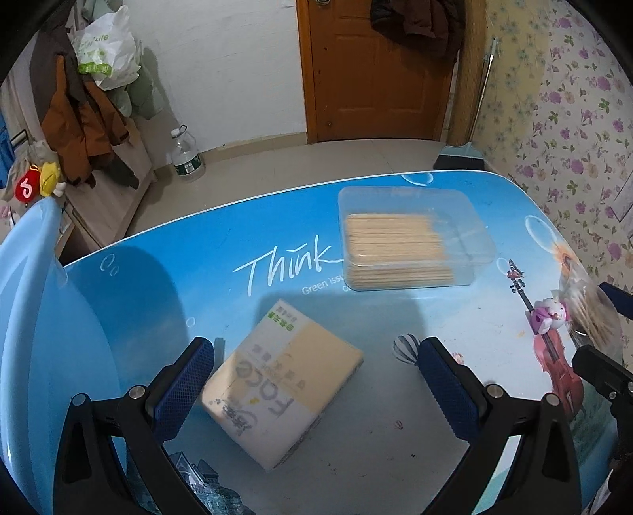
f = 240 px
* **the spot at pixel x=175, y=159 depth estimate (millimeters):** 1104
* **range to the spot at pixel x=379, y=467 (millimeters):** 81
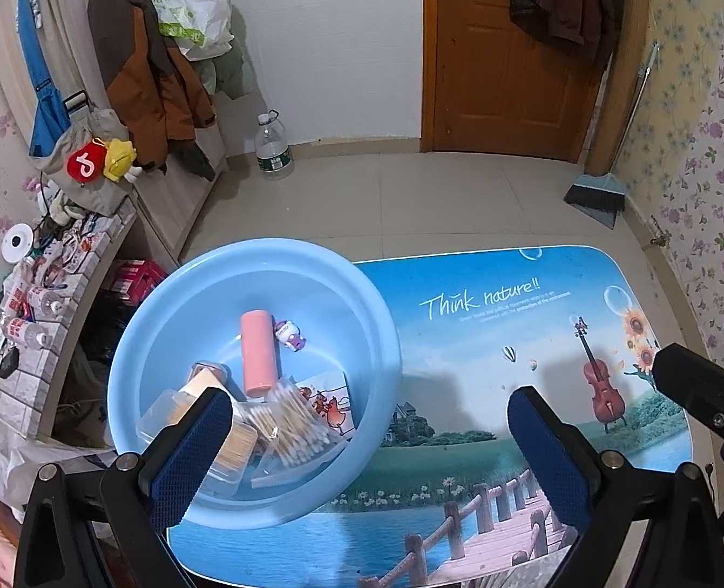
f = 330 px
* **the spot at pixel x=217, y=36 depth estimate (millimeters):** 708
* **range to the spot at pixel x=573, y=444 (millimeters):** 71
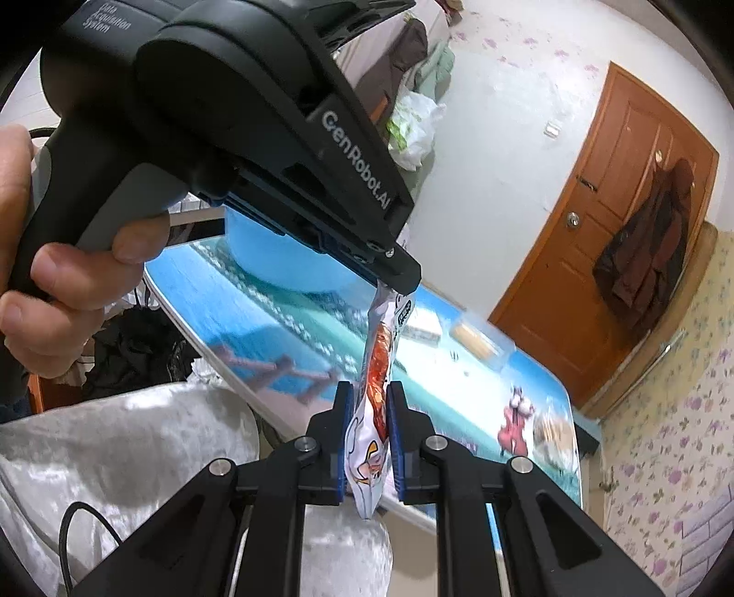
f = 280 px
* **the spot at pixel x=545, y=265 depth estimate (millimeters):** 1310
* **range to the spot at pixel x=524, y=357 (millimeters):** 420
